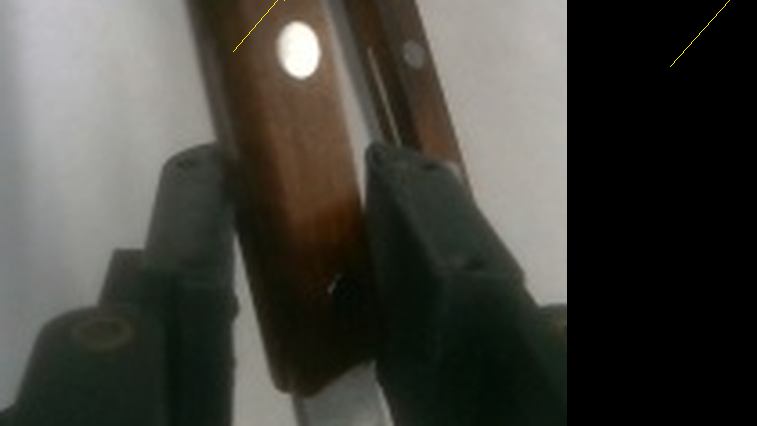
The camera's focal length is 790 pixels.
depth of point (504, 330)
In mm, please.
69
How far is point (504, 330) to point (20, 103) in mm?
91
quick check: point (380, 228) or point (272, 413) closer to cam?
point (380, 228)
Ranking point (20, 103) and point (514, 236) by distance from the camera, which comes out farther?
point (514, 236)
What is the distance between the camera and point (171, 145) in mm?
142
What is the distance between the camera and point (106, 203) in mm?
133
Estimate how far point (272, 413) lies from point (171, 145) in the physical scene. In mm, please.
51
